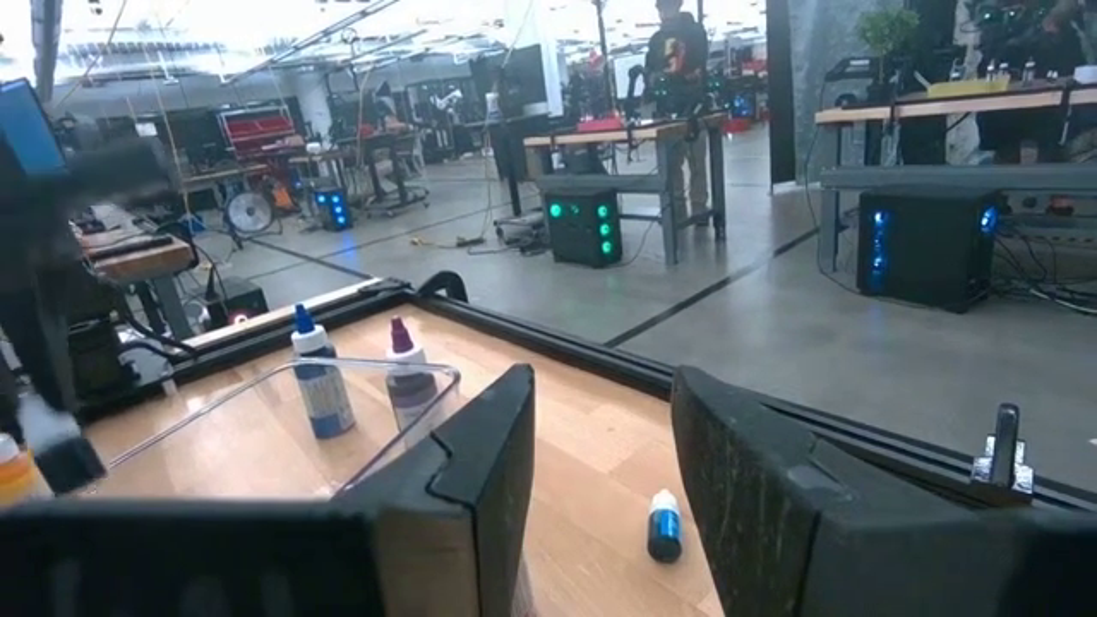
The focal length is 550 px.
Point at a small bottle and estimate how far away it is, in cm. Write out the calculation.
Position in the image: (664, 521)
Opposite edges: (665, 491), (665, 563)
Apparent size = 563 - 491 = 72 px
Actual size: about 4.2 cm
Depth = focal length * actual size / apparent size = 550 * 4.2 / 72 = 32.1 cm
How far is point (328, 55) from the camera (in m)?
4.89
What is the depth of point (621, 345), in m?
2.47
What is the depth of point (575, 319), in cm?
281.5
